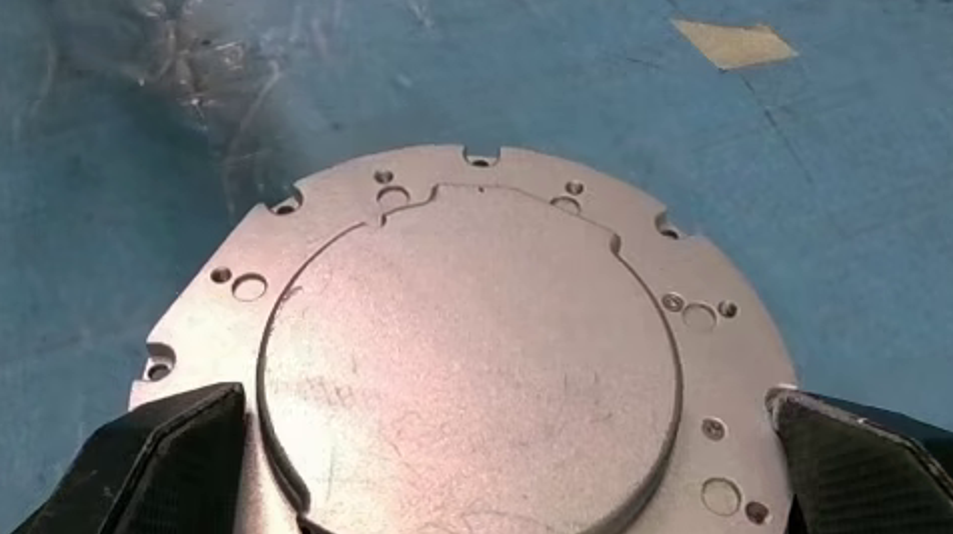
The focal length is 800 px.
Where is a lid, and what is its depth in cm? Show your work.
Location: (471, 385)
Edge pixels: (247, 450), (783, 465)
Span in pixels = √((783 − 247)² + (465 − 450)²) = 536 px
True span ≈ 6.4 cm
Distance from the camera = focal length × true span ÷ span in pixels = 800 × 6.4 ÷ 536 = 9.6 cm
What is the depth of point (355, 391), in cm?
9.4
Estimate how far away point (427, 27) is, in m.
0.231
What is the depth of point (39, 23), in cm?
24.4
